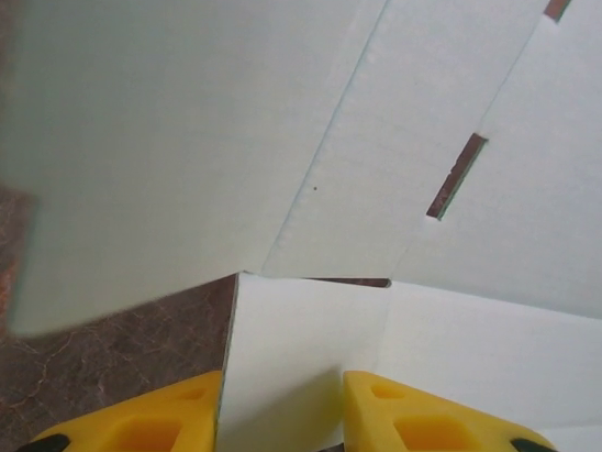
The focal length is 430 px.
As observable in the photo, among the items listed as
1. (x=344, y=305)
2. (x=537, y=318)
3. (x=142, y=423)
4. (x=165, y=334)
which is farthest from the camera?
(x=165, y=334)

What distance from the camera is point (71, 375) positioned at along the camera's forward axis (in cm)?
18.8

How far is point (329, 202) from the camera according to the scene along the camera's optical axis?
8.4 cm

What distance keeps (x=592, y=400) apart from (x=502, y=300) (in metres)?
0.076

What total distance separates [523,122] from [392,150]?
3.5 cm

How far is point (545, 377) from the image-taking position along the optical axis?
14.1 cm

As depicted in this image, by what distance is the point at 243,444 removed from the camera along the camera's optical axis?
0.078m

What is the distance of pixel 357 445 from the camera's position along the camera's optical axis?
0.076 meters

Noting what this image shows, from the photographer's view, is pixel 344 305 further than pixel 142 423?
Yes

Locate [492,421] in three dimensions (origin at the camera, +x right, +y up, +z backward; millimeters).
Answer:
(30, -31, -69)

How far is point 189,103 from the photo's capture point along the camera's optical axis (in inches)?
2.46

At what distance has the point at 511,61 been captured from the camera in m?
0.088

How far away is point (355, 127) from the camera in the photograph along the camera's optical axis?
78 millimetres

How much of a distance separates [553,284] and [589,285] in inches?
0.66

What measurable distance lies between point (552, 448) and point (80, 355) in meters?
0.192

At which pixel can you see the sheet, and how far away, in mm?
(212, 131), 66 mm

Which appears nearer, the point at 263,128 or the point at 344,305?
the point at 263,128

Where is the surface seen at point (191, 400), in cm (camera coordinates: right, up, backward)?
(-1.9, -3.1, -7.5)
